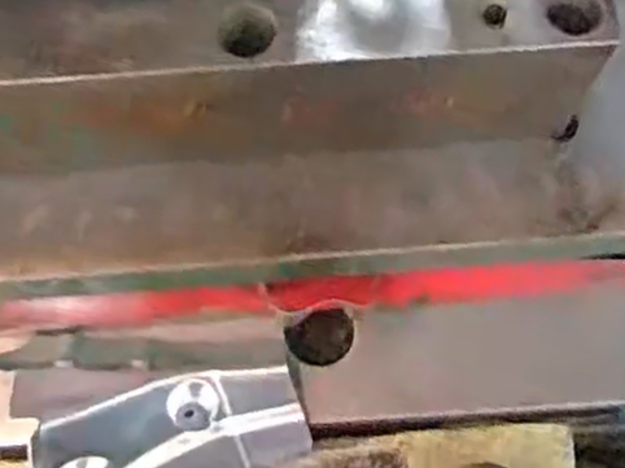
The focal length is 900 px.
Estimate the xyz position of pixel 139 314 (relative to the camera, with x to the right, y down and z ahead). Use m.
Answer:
(-0.112, 0.053, 0.588)

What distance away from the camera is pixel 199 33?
1.478 ft

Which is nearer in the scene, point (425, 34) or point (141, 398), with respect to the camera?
point (425, 34)

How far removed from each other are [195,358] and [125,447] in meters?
0.077

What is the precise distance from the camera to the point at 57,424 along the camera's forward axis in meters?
0.579

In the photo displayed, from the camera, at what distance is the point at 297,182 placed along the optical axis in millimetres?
528

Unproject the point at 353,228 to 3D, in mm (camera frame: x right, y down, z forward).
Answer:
(24, -3, 539)

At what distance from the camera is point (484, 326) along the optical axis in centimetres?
71.2

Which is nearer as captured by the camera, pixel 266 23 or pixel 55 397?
pixel 266 23

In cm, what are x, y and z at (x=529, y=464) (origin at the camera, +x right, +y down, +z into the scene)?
(15.5, 16.4, 62.8)

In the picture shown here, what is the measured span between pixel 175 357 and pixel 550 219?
0.873ft

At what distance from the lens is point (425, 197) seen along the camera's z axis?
53.0cm

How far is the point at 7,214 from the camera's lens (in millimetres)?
523

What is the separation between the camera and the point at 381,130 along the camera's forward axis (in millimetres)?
491

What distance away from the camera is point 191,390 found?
0.616 metres

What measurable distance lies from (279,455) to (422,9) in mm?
325

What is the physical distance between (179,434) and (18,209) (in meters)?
0.190

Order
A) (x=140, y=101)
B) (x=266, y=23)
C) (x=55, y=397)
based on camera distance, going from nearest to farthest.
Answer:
(x=266, y=23) < (x=140, y=101) < (x=55, y=397)

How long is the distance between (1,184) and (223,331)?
0.180m

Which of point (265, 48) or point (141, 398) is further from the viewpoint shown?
point (141, 398)

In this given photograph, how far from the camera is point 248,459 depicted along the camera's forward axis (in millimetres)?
623

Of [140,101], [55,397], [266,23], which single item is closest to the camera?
[266,23]

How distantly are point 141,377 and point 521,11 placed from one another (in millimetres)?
336
